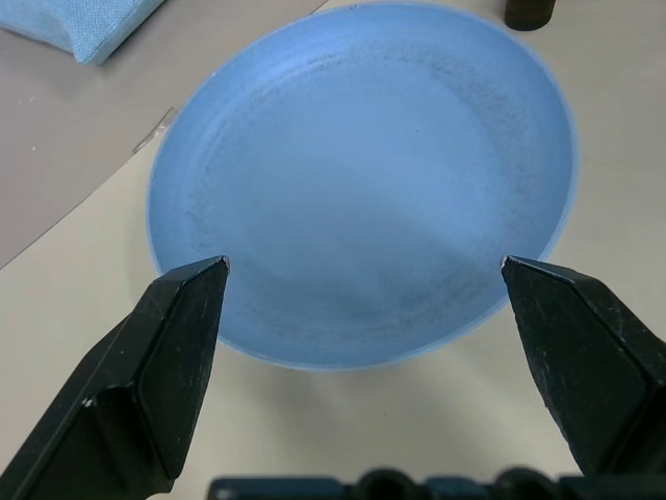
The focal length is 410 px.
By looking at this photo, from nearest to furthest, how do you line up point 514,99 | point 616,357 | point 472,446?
point 616,357 → point 472,446 → point 514,99

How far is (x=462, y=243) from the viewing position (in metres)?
0.183

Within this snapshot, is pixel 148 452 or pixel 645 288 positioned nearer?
pixel 148 452

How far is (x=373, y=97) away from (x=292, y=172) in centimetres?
6.2

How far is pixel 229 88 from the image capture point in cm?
24.0

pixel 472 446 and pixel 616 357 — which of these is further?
pixel 472 446

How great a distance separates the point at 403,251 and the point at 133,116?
0.235 m

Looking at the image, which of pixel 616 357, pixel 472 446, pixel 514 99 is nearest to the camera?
pixel 616 357

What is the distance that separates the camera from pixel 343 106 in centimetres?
23.5

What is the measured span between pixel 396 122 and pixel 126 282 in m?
0.179

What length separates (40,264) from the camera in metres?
0.264

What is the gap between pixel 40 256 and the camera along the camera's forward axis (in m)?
0.267

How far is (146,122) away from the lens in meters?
0.294

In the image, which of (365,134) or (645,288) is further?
(365,134)

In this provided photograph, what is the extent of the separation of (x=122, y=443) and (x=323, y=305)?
0.129m

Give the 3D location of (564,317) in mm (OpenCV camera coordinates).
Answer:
(45, 13, 79)

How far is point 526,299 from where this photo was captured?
9.4 centimetres

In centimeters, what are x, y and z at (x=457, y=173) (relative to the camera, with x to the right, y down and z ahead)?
(6.0, -3.8, 19.9)

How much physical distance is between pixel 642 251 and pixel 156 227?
8.94 inches

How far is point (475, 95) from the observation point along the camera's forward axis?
20.9 centimetres

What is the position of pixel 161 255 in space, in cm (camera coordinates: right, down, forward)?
(-8.8, 0.2, 20.9)

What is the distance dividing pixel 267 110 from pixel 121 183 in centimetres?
11.5

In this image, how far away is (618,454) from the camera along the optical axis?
2.61 inches
